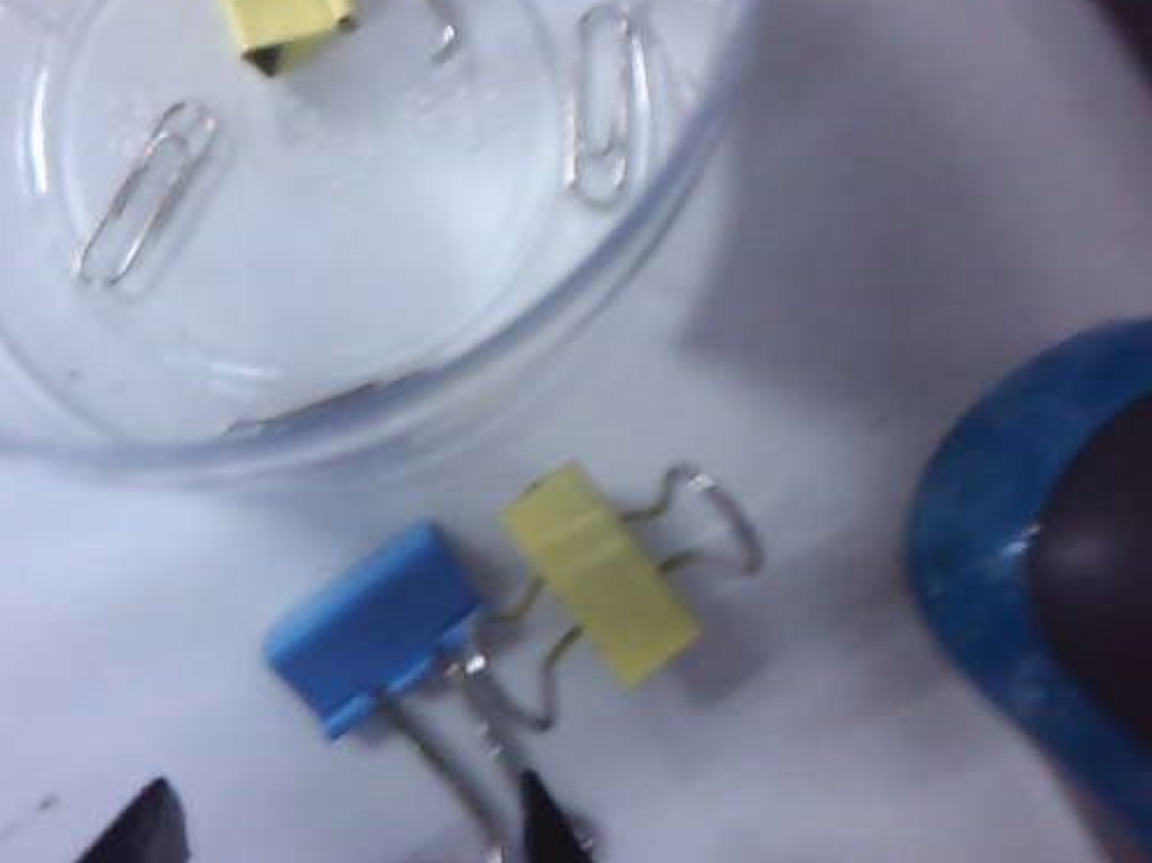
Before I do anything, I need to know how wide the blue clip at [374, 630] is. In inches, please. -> Maybe 0.6in.
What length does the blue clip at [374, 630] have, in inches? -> Around 1.0in long.
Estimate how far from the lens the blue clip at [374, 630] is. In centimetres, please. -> About 13.1cm from the camera.
